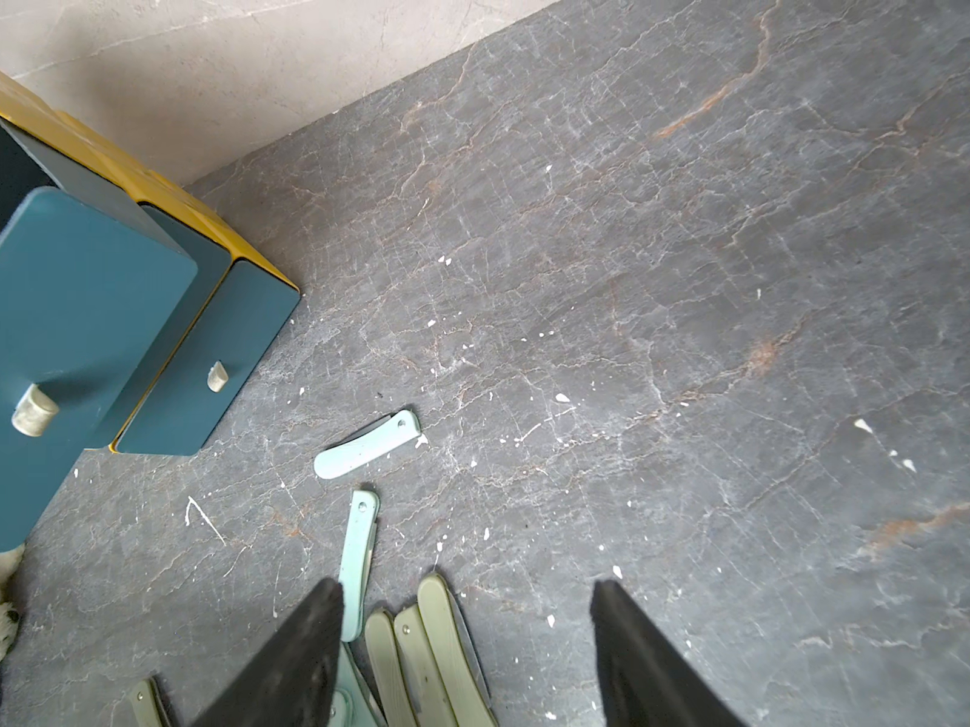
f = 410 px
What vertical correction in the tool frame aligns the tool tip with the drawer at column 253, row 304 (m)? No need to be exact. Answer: 0.03 meters down
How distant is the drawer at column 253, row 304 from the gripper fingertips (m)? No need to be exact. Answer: 0.34 meters
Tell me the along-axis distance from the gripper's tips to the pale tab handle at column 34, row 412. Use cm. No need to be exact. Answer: 9 centimeters
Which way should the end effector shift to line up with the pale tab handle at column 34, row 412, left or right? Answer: left
